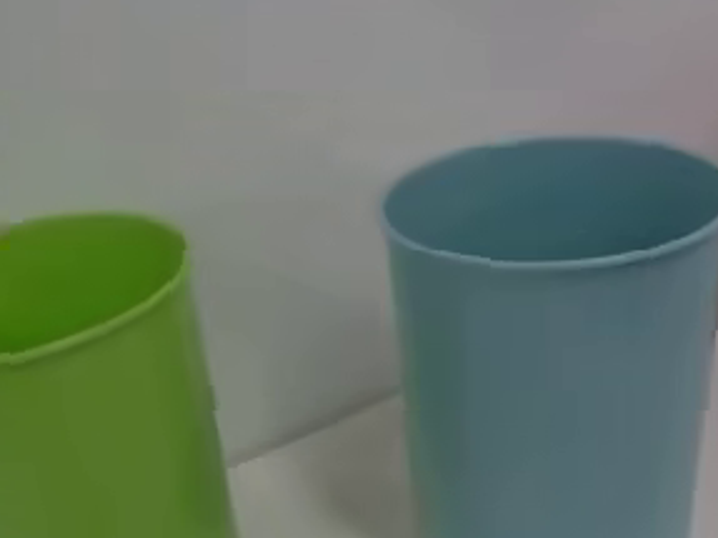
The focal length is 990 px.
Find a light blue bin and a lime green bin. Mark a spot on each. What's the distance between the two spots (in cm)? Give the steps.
Light blue bin: at (554, 401), depth ~ 43.7 cm
Lime green bin: at (66, 474), depth ~ 43.8 cm
Gap in the image plane ~ 21.9 cm
Depth gap = 43.8 - 43.7 = 0.1 cm
Distance = sqrt(gap in the image plane**2 + depth gap**2) = sqrt(21.9**2 + 0.1**2) = 21.9 cm
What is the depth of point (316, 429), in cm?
72.3
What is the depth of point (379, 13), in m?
0.61
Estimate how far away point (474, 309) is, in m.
0.42
